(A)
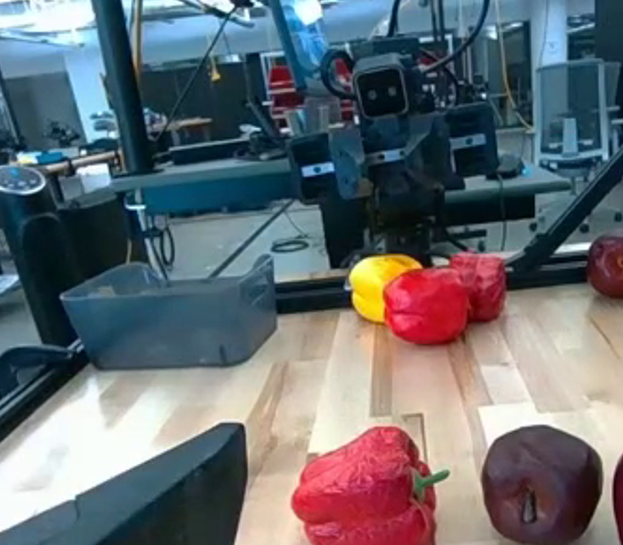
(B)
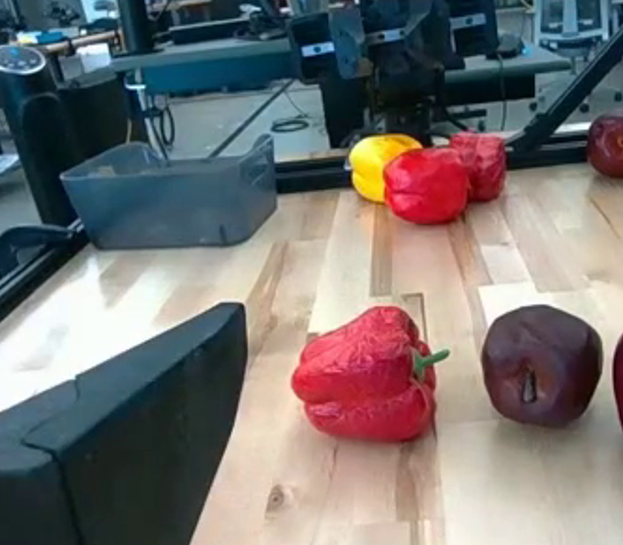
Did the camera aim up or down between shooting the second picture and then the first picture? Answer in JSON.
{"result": "up"}
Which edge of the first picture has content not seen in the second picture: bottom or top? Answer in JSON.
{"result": "top"}
